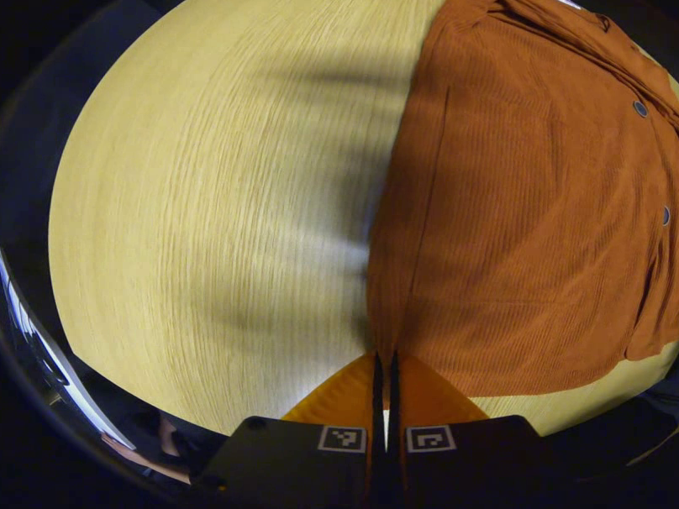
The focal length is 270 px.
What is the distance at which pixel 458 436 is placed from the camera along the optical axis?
5.3cm

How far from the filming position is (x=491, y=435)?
0.05 m

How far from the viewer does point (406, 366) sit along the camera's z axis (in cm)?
13.0

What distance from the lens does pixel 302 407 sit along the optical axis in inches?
3.66

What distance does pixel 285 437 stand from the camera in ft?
0.19
